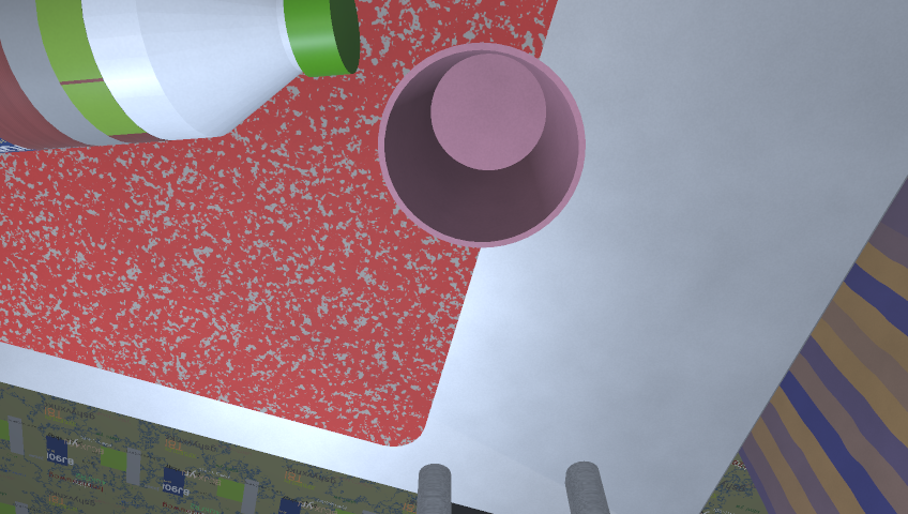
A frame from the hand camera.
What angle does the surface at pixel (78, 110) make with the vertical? 59 deg
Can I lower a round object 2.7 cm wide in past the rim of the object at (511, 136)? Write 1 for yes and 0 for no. 1
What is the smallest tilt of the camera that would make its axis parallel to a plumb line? 25 deg
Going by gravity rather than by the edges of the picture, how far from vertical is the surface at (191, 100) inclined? 45 deg
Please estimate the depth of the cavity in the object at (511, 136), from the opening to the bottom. 5.5 cm
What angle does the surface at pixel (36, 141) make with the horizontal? 58 deg
